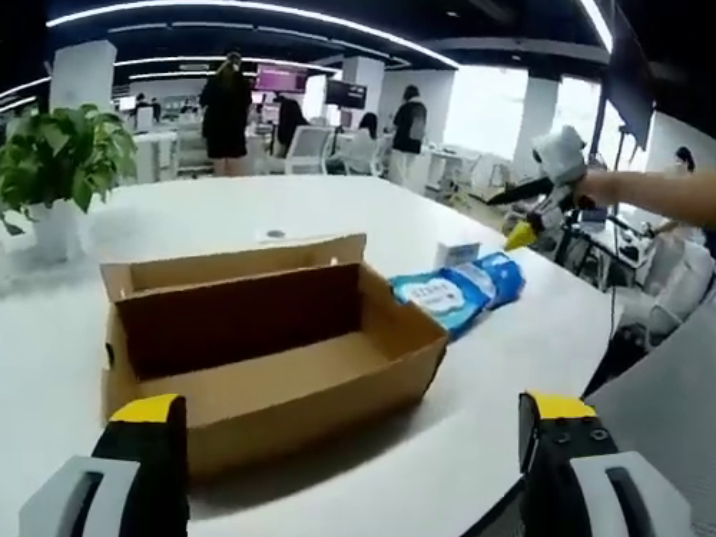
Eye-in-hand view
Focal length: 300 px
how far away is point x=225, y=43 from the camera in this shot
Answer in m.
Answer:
4.46 m
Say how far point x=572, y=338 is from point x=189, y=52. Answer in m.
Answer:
7.12 m
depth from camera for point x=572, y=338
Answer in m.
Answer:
0.43 m
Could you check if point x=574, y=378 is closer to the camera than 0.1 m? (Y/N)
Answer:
N
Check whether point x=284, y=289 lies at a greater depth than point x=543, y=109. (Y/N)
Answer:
N
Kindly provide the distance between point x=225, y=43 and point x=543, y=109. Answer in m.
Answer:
6.18 m
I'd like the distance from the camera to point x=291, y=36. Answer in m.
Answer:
4.52 m
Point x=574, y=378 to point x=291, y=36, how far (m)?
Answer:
6.47 m
